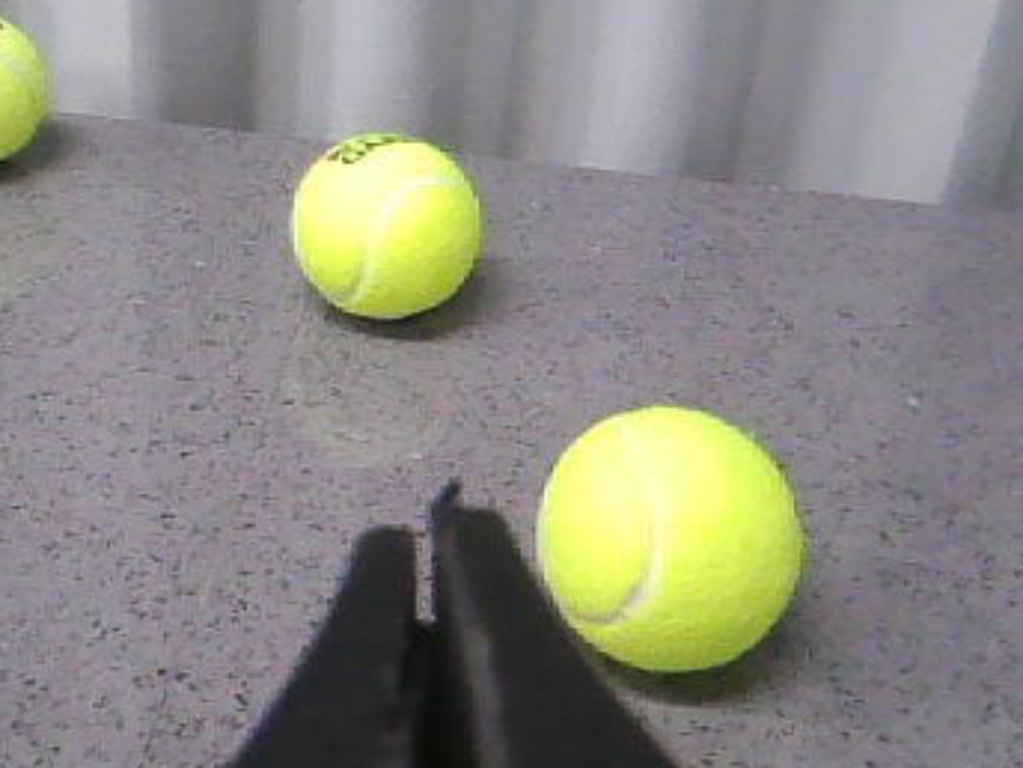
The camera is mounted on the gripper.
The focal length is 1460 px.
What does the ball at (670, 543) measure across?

67 mm.

